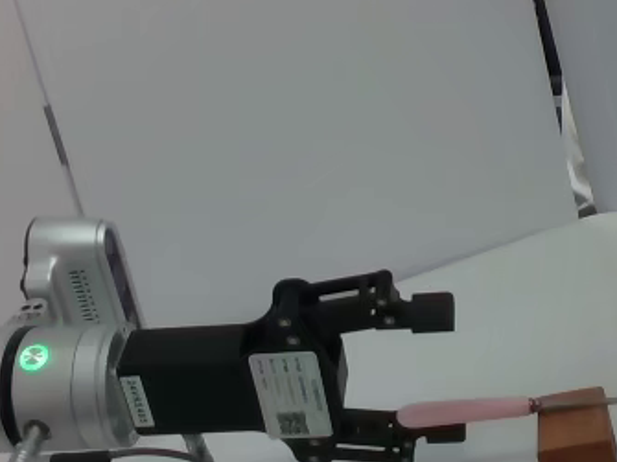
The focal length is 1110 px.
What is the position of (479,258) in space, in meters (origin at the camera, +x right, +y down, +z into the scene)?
(0.144, 0.023, 0.933)

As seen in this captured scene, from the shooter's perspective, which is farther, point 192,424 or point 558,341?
point 558,341

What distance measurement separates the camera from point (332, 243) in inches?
35.56

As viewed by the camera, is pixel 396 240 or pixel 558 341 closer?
pixel 558 341

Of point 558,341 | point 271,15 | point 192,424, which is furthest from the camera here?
point 271,15

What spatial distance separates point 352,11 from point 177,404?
48.2 cm

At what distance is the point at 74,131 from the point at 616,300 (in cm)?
40.5

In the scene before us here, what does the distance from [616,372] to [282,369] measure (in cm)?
21.8

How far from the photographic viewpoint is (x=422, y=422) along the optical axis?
0.492 m

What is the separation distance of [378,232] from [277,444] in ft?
1.072

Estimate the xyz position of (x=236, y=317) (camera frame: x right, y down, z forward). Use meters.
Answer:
(-0.057, 0.069, 0.888)

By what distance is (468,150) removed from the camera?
0.931m

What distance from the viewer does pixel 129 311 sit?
53.0cm

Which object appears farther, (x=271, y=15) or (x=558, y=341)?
(x=271, y=15)

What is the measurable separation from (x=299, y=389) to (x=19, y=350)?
11.9cm

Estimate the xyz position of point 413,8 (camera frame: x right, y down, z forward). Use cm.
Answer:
(8.5, -18.0, 89.8)

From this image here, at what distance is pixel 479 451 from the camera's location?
1.754 ft

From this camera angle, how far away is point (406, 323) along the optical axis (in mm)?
472

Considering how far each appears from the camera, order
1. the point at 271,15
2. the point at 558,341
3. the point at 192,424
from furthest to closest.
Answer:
the point at 271,15 → the point at 558,341 → the point at 192,424

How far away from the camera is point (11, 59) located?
0.809 m

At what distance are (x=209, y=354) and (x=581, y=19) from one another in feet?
1.835

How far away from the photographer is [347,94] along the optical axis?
2.917ft

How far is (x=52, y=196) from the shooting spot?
830 mm
